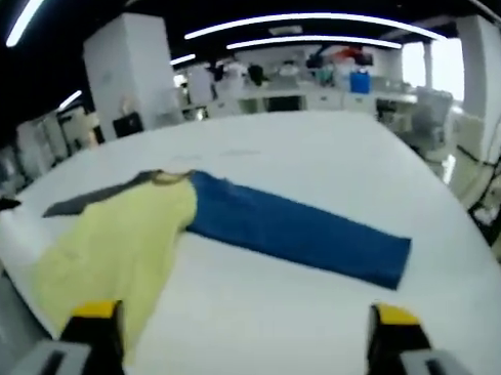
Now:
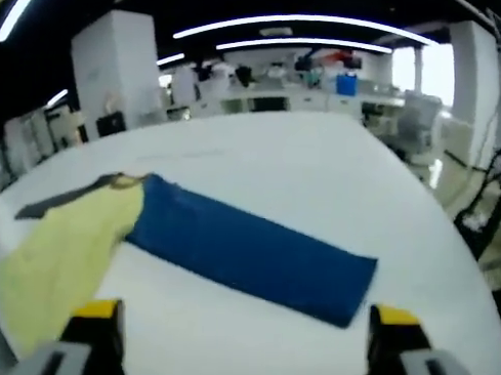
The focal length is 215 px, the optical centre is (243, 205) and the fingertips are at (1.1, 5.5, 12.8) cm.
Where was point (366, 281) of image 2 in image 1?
[403, 257]
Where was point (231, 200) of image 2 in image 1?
[281, 192]
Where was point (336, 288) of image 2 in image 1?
[380, 263]
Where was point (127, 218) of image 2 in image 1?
[183, 211]
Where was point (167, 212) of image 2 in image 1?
[225, 205]
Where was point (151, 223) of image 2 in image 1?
[211, 215]
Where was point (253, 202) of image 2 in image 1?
[301, 194]
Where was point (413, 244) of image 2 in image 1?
[435, 228]
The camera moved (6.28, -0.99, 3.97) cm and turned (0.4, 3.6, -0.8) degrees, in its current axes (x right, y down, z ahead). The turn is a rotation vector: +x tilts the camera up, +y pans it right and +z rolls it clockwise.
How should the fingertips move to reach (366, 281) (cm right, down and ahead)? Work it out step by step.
Same point in image 1: (403, 257)
Lens distortion: noticeable, but triangulation still works here
Without the rotation = (403, 257) rotated by (-0.4, -3.6, 0.8) degrees = (382, 258)
Shift in y = 258 - 281 = -23 px
Pixels from centre = 258 - 205 = 53 px
Depth = (focal length * move down - pixels from centre * move ahead) / shift = (215 * (-0.99) - 53 * 3.97) / (-23) = (-212.85 - 210.41) / (-23) = -423.26 / (-23) = 18.4 cm
Right of the camera ≈ 12.6 cm
Down from the camera ≈ 7.8 cm
From the fingertips = (right, down, depth) - fingertips = (12.6, 7.8, 18.4) - (1.1, 5.5, 12.8) = (11.5, 2.3, 5.6) cm
Between the fingers? no
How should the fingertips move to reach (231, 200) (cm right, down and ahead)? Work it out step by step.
Same point in image 1: (281, 192)
Lens distortion: small
Without the rotation = (281, 192) rotated by (-0.4, -3.6, 0.8) degrees = (267, 194)
Shift in x = 267 - 231 = 36 px
Pixels from centre = 267 - 243 = 24 px
Depth = (focal length * move right - pixels from centre * move ahead) / shift = (215 * 6.28 - 24 * 3.97) / 36 = (1350.2 - 95.28) / 36 = 1254.92 / 36 = 34.9 cm
Right of the camera = (x - centre x) * depth / focal length = (231 - 243) * 34.9 / 215 = -1.9 cm
Down from the camera = (y - centre y) * depth / focal length = (200 - 205) * 34.9 / 215 = -0.8 cm
From the fingertips = (right, down, depth) - fingertips = (-1.9, -0.8, 34.9) - (1.1, 5.5, 12.8) = (-3.0, -6.3, 22.1) cm
Between the fingers? no
